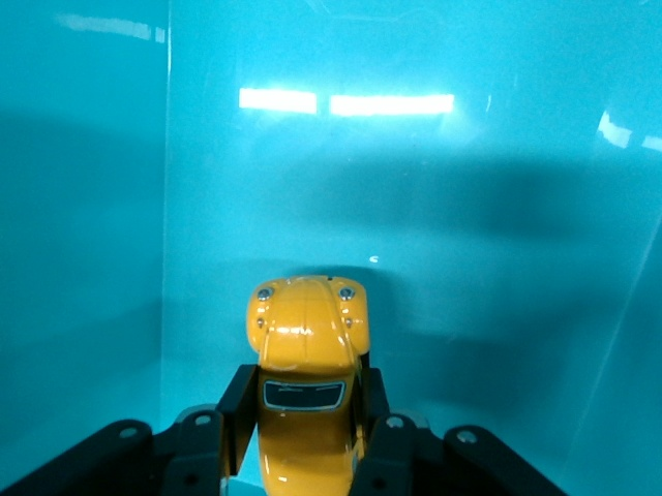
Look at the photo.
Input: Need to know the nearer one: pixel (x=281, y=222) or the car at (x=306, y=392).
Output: car at (x=306, y=392)
